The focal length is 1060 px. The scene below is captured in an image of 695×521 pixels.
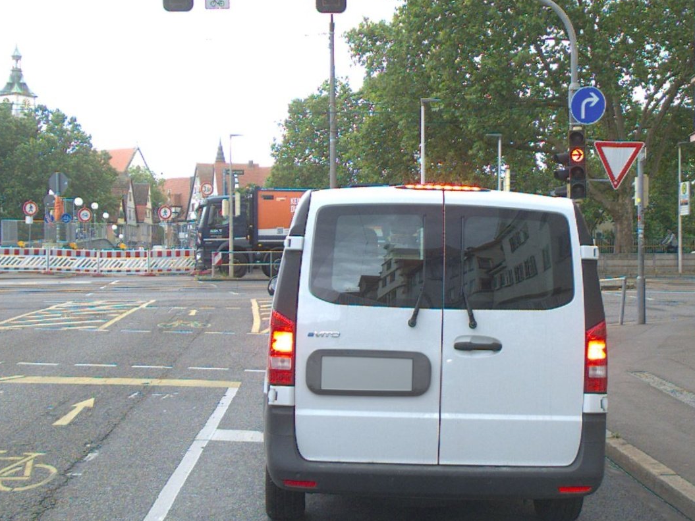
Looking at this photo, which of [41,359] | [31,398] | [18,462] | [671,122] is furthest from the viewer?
[671,122]

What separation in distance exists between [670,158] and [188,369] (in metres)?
41.7

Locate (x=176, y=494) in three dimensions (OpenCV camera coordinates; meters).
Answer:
(-1.09, 1.43, 6.87)

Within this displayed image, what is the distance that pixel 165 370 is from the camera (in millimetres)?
12983

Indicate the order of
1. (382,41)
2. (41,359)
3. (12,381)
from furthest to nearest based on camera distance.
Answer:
1. (382,41)
2. (41,359)
3. (12,381)

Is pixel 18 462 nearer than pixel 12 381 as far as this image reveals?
Yes

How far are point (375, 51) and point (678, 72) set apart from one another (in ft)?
49.4

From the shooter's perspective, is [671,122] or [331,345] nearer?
[331,345]

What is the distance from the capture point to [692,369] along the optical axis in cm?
1316

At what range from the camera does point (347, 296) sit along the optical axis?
5.41 m

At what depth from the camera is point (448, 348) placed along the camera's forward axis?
5.42 meters

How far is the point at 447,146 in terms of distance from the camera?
49.8 meters

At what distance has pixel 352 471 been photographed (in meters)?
5.35

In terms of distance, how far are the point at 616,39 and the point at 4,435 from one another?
1863 inches

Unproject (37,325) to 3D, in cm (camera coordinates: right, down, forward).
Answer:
(-551, 110, 1910)

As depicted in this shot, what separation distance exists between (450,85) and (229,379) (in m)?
31.3

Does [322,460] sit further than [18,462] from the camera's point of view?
No

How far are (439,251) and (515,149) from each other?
44.1 meters

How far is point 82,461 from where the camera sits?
780cm

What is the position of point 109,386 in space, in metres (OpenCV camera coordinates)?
(-2.56, 1.30, 11.55)

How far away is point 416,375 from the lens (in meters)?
5.49

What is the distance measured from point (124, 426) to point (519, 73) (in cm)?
4297

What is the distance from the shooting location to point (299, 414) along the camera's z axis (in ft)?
17.6
